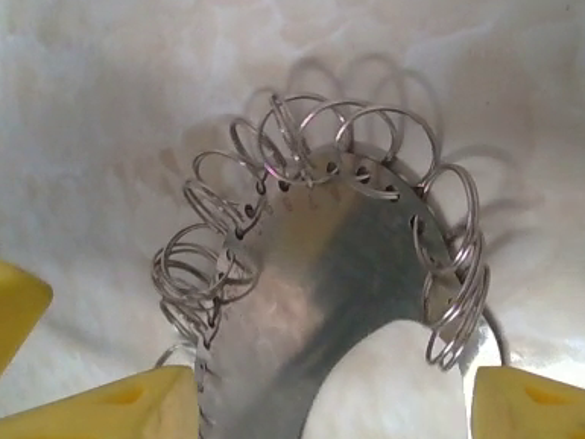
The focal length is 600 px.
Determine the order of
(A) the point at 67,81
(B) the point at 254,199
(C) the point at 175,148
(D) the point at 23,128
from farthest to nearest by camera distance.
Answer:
1. (D) the point at 23,128
2. (A) the point at 67,81
3. (C) the point at 175,148
4. (B) the point at 254,199

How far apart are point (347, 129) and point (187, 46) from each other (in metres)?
0.070

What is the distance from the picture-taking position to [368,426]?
16.3 cm

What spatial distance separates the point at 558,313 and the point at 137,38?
161 mm

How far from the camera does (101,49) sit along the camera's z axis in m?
0.226

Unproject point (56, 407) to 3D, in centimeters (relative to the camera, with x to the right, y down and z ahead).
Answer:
(-3.0, 2.4, 8.0)

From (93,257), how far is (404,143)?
0.180m

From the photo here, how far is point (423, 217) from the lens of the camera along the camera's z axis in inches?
5.24

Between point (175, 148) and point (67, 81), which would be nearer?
point (175, 148)

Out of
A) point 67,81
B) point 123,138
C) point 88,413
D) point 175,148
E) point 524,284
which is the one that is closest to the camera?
point 88,413

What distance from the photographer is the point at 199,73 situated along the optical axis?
7.25 inches

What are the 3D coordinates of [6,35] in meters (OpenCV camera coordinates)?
(-0.139, -0.090, 0.293)

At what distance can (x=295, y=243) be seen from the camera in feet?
0.551

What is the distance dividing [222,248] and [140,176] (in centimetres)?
5.1

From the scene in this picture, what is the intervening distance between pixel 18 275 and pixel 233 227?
2.42 inches

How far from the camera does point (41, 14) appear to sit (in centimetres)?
25.9

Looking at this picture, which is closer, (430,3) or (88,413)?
(88,413)

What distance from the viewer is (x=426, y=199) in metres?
0.132

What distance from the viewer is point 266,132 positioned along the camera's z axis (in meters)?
0.167

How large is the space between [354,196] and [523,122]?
0.158 feet

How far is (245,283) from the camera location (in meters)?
0.190

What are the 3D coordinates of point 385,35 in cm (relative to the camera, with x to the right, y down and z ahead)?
(2.1, -4.1, 13.0)
